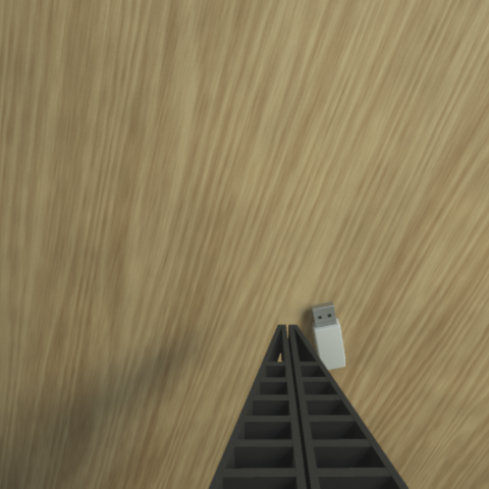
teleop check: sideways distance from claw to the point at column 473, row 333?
right 11.4 cm
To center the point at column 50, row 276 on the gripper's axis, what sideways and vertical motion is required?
left 12.2 cm and up 0.4 cm
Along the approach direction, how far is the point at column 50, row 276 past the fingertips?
4.8 cm
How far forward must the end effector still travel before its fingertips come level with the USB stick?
4.1 cm
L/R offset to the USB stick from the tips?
right 2.6 cm
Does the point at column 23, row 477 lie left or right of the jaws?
left
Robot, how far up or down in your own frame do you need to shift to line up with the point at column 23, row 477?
down 14.4 cm
